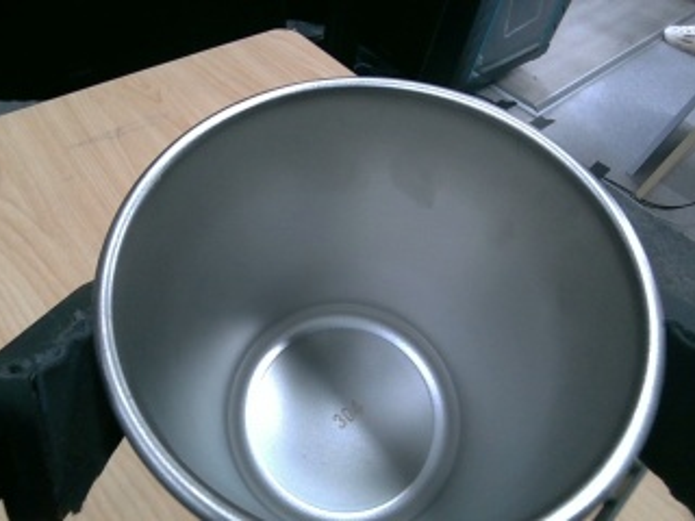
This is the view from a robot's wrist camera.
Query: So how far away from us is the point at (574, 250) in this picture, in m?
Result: Maybe 0.086m.
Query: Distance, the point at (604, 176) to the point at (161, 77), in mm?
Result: Around 1412mm, point to point.
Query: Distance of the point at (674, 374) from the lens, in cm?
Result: Close to 7.3cm.
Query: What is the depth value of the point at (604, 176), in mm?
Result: About 1481mm.
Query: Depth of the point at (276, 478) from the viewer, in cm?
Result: 9.8cm or so.
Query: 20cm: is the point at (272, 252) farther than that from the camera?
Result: nope
